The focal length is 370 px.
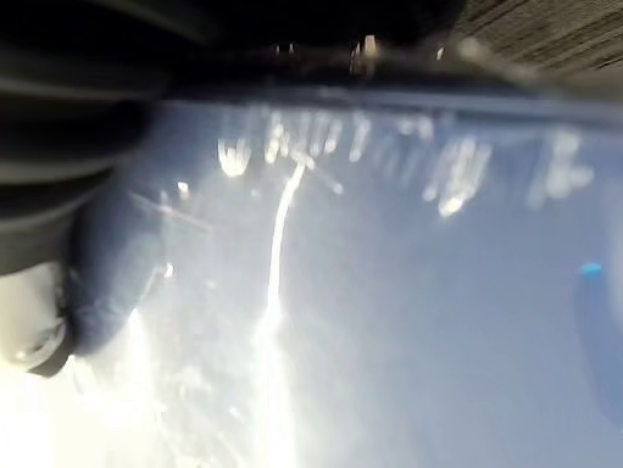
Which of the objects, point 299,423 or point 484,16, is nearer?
point 299,423

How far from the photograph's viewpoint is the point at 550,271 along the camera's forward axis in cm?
6.5

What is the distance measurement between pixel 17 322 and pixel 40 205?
44 mm

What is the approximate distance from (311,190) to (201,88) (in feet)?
0.103

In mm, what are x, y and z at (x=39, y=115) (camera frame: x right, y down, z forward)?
(-43, -19, 56)

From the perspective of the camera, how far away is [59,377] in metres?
0.114

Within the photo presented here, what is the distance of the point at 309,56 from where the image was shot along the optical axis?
69mm

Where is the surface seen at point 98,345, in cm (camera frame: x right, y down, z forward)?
(-6.8, 3.5, 11.0)

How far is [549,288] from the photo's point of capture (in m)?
0.066

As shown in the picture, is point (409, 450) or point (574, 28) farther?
point (574, 28)

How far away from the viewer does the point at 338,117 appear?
7.0 centimetres

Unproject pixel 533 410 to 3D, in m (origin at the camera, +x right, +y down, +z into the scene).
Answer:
(0.040, 0.032, 0.069)

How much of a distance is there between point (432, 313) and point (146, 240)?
0.069 meters

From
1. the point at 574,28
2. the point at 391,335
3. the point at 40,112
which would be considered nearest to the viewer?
the point at 40,112

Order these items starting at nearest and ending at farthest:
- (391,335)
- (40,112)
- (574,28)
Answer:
(40,112), (391,335), (574,28)

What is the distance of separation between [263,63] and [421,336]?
6.1cm

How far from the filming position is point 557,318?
66 millimetres

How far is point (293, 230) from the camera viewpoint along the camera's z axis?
78 millimetres

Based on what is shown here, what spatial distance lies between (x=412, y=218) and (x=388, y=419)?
0.043 meters

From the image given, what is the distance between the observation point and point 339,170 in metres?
0.072

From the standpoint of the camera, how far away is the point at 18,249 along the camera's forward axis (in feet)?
0.245

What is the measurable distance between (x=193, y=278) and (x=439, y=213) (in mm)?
59

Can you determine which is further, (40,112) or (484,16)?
(484,16)
